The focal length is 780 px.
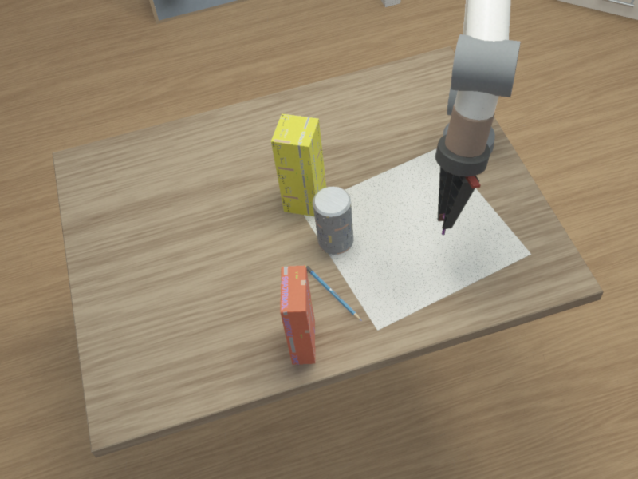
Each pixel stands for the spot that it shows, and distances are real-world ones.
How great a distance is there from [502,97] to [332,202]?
147.8 cm

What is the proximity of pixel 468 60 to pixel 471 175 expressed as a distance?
7.34 inches

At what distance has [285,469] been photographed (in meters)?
1.938

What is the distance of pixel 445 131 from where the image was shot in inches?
60.25

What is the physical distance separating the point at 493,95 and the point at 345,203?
0.343m

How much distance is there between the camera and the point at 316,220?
1.364m

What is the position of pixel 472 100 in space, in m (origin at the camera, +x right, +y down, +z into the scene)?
(0.216, -0.196, 1.096)

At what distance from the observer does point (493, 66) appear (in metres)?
1.051

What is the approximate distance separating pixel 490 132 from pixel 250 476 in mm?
1028

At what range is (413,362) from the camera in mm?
2080

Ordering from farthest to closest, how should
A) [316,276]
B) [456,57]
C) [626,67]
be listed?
[626,67] > [316,276] > [456,57]

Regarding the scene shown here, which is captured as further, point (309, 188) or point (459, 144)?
point (309, 188)

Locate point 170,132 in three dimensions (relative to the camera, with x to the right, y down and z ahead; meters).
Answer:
(-0.312, -0.225, 1.638)

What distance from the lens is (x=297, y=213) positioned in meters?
1.481

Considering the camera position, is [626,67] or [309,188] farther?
[626,67]

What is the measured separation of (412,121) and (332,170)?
0.675ft

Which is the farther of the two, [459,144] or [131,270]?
[131,270]

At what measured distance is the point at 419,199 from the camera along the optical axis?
1.480m

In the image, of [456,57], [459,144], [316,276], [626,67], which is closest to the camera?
[456,57]

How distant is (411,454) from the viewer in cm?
193.5

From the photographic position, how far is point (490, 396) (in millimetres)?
2008

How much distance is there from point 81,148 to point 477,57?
0.915 metres

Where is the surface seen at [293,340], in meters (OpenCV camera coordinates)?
(-0.040, 0.159, 1.231)
